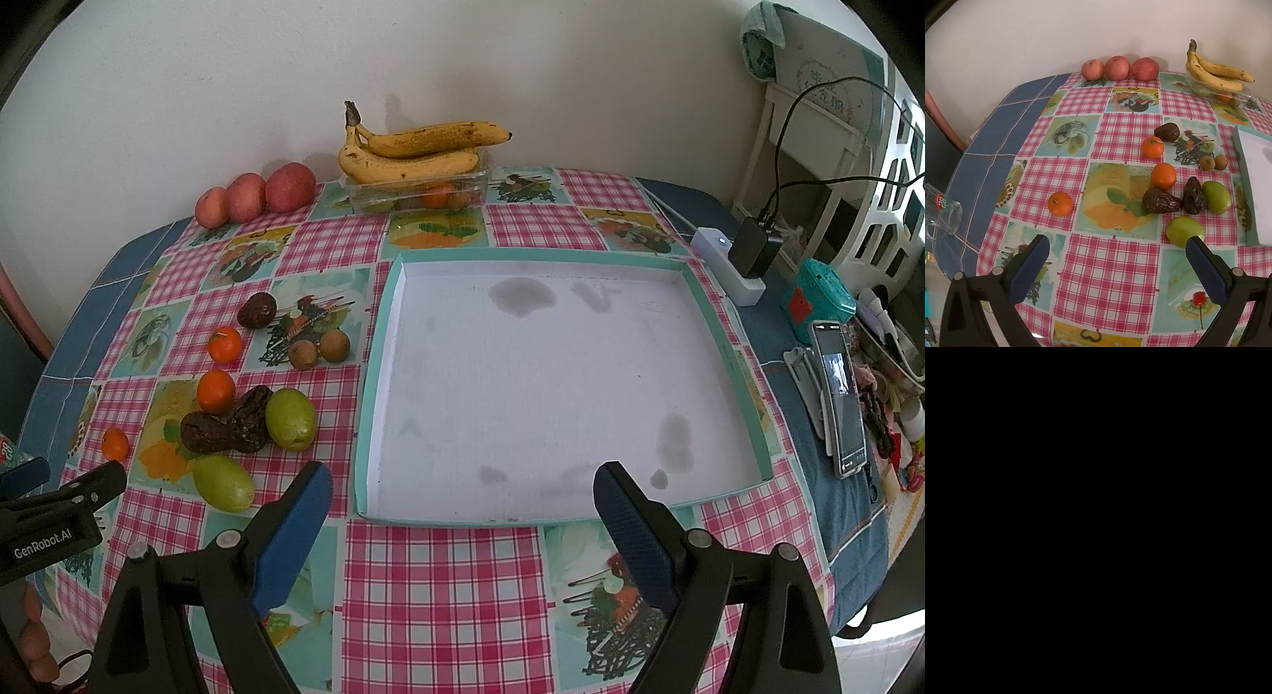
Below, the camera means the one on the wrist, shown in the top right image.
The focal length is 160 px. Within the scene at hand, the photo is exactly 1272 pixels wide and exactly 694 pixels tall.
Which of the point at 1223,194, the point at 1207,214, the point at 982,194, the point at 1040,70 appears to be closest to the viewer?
the point at 1223,194

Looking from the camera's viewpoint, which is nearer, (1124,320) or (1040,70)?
(1124,320)

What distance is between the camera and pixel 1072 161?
0.932 feet

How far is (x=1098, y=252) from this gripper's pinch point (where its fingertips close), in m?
0.09

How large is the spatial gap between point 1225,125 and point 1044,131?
0.40m

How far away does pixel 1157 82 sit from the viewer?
0.40m

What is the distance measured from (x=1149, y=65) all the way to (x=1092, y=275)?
48.4 cm

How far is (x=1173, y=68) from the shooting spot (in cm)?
41.4

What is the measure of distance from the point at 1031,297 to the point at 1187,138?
0.37 metres

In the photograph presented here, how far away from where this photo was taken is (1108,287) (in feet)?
0.54

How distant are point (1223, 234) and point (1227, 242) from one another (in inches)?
0.58

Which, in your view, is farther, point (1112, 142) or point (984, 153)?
point (984, 153)

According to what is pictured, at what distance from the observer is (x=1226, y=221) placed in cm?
17.8

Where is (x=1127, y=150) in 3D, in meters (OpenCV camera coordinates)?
(0.050, -0.041, 0.279)

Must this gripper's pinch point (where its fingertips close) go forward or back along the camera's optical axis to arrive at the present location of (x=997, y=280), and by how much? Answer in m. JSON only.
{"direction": "back", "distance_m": 0.072}

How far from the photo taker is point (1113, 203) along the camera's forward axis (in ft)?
0.76

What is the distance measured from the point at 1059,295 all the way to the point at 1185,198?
0.21 metres

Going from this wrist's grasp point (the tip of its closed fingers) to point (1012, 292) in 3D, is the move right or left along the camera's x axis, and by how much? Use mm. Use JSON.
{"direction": "left", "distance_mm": 56}

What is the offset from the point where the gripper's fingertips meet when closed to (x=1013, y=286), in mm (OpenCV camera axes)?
(-56, 5, -70)

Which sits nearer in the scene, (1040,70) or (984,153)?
(984,153)

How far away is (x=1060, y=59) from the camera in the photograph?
1.591ft

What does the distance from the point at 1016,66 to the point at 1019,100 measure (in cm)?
21.4

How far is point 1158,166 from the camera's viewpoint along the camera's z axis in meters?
0.21

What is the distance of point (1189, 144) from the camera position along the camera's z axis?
0.26 meters

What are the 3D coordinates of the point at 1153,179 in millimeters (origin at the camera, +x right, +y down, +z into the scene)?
(74, 7, 214)

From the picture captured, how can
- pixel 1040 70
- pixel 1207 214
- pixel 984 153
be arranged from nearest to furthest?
1. pixel 1207 214
2. pixel 984 153
3. pixel 1040 70

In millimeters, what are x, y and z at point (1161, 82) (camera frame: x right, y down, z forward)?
(172, -268, 396)
